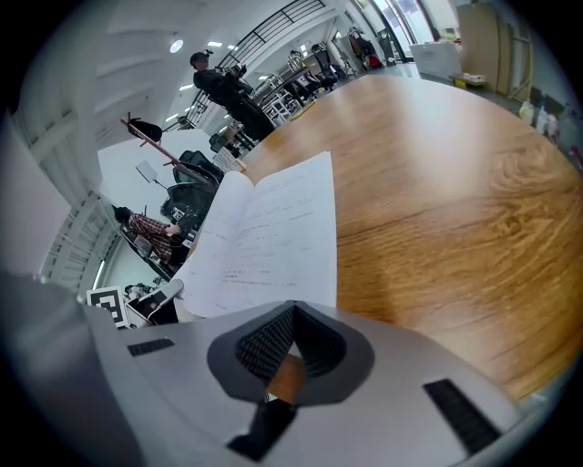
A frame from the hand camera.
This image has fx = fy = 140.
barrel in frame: no
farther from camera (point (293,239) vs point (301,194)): point (301,194)
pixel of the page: (265,238)
